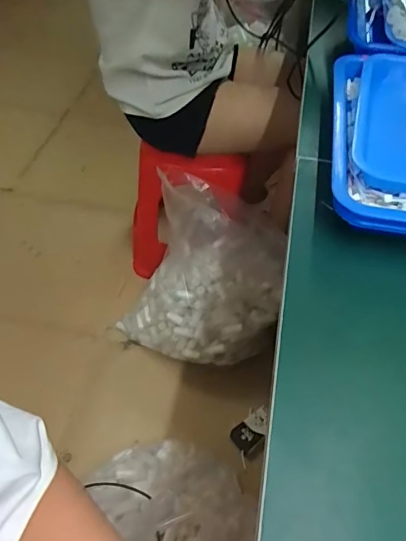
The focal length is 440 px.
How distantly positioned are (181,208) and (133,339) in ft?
1.26

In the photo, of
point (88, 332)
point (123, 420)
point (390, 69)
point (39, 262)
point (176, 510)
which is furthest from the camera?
point (39, 262)

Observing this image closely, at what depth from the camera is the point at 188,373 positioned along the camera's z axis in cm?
114.4

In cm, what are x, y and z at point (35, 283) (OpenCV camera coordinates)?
(-52.8, 4.6, 141.9)

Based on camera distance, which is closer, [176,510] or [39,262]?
[176,510]

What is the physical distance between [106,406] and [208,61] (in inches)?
34.41

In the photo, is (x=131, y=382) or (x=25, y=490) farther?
(x=131, y=382)

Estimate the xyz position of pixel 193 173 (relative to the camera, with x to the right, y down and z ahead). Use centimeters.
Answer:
(-2.4, -23.7, 112.2)

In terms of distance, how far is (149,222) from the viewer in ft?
4.25

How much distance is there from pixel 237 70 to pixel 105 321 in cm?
75.2

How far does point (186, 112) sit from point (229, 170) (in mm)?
186

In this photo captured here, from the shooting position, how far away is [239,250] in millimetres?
1162

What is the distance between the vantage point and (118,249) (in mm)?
1522

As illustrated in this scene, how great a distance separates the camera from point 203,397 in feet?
3.61

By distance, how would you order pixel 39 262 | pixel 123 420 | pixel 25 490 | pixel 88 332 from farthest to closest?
pixel 39 262 > pixel 88 332 > pixel 123 420 > pixel 25 490

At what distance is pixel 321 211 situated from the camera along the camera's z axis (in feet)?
1.56

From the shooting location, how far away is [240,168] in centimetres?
109.3

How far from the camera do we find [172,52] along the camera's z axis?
89.1 cm

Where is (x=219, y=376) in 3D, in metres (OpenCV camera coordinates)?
(0.043, 0.275, 1.110)

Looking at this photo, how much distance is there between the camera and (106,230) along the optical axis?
61.08 inches

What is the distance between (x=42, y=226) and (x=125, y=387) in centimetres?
67.4

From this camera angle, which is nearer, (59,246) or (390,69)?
(390,69)

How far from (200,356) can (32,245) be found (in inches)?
29.75
